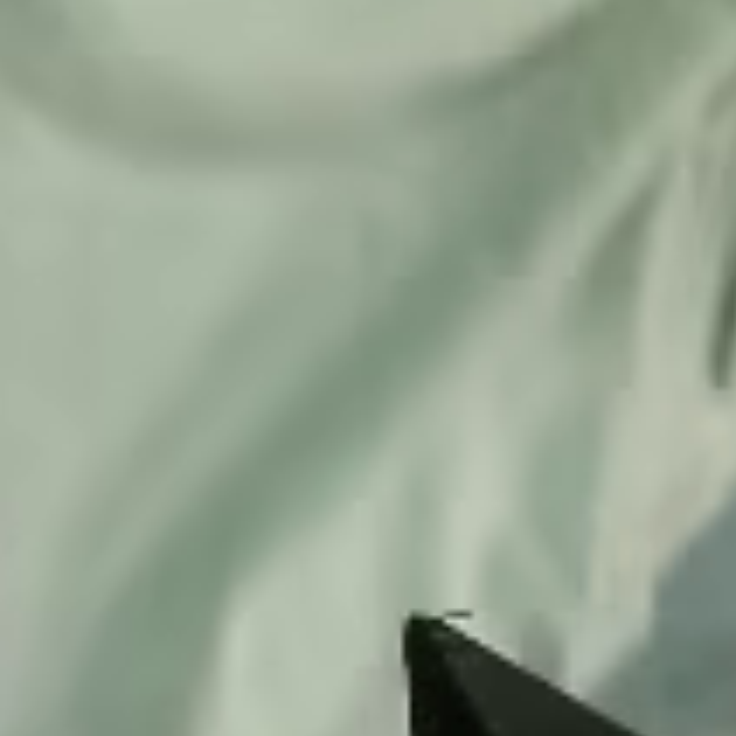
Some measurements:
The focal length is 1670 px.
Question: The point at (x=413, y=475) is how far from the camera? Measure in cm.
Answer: About 42.6 cm.

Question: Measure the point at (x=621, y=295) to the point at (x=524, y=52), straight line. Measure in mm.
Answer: About 93 mm.

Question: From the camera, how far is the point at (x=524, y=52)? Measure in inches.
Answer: About 16.2 in.

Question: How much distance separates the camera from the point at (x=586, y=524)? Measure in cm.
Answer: About 50.5 cm.

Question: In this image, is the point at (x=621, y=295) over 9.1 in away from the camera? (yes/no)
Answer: Yes.

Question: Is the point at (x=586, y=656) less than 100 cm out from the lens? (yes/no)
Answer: Yes.

